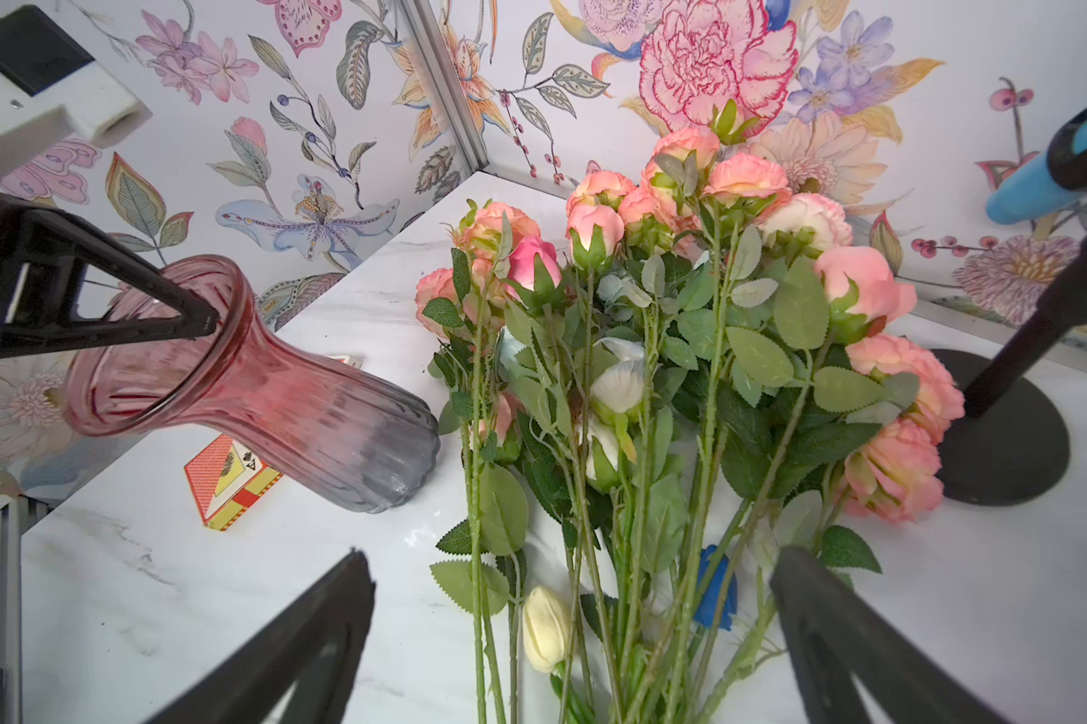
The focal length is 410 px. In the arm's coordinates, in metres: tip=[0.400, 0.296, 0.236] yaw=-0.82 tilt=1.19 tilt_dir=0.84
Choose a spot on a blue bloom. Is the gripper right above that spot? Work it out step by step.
Blue bloom: at (710, 595)
Where the gripper would land: (640, 670)
Offset right in the picture ≈ 0.046 m
Offset up in the picture ≈ 0.034 m
Picture right, in the arm's axes = (cos(yaw), sin(yaw)) = (cos(-0.82), sin(-0.82)) = (0.682, -0.731)
Picture up, in the arm's axes = (-sin(yaw), cos(yaw)) = (0.731, 0.682)
Move = offset right × picture right + offset up × picture up = 0.046 × (0.682, -0.731) + 0.034 × (0.731, 0.682) = (0.056, -0.010) m
New position = tip + move = (0.400, 0.296) + (0.056, -0.010) = (0.456, 0.286) m
Distance to move = √(0.056² + (-0.010)²) = 0.057 m
Lined up (within 0.02 m)? 0.057 ≥ 0.02, so no
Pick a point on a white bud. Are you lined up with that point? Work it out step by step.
White bud: at (546, 625)
Where the gripper would land: (640, 670)
Offset right in the picture ≈ -0.058 m
Offset up in the picture ≈ 0.023 m
Picture right, in the arm's axes = (cos(yaw), sin(yaw)) = (cos(-0.82), sin(-0.82)) = (0.682, -0.731)
Picture up, in the arm's axes = (-sin(yaw), cos(yaw)) = (0.731, 0.682)
Move = offset right × picture right + offset up × picture up = -0.058 × (0.682, -0.731) + 0.023 × (0.731, 0.682) = (-0.023, 0.058) m
New position = tip + move = (0.400, 0.296) + (-0.023, 0.058) = (0.377, 0.354) m
Distance to move = √((-0.023)² + 0.058²) = 0.062 m
Lined up (within 0.02 m)? 0.062 ≥ 0.02, so no
